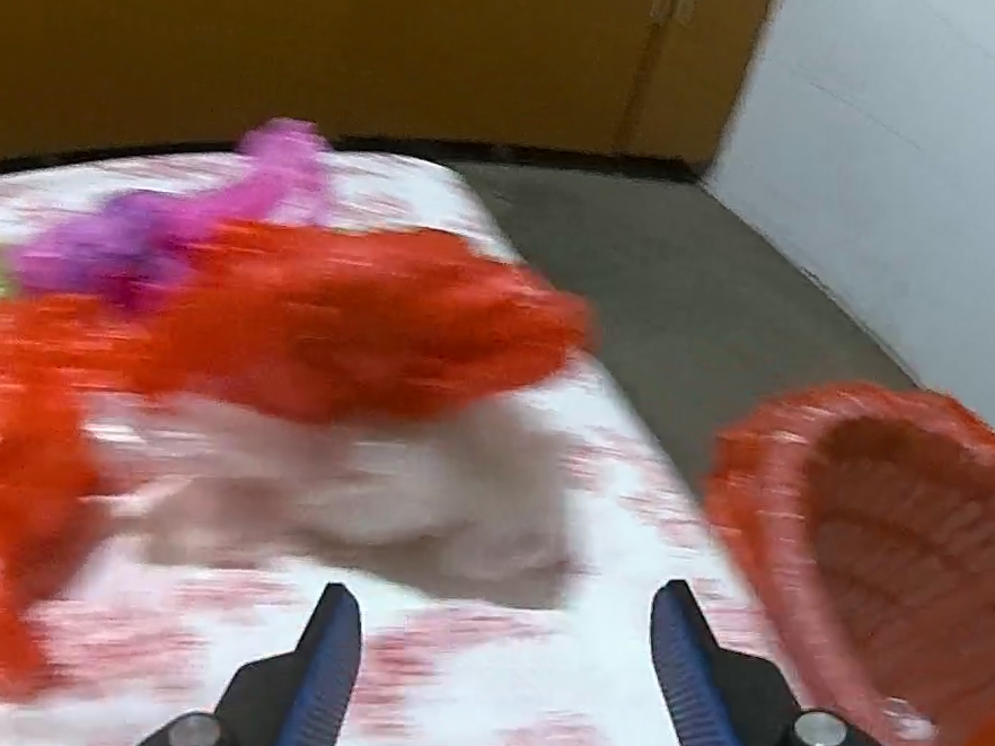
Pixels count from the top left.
Am I right that the orange bag near (301, 323) is wider than 4 in? -> no
